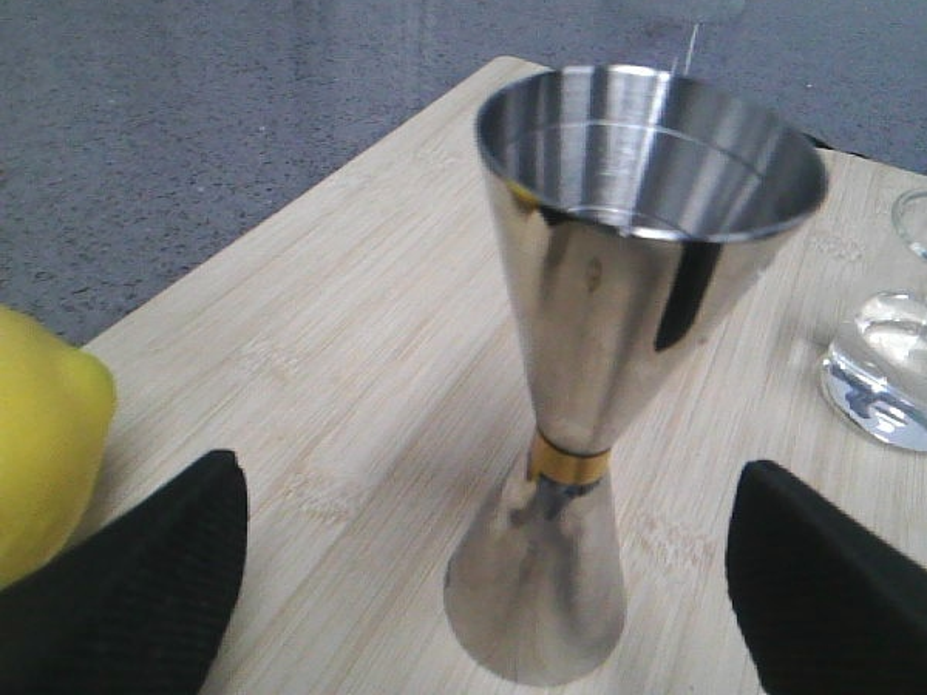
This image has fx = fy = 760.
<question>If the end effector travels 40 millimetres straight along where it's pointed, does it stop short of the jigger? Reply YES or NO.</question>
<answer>NO</answer>
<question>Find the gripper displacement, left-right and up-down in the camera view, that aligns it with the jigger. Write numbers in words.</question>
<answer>Twenty-five millimetres to the right and forty-five millimetres up</answer>
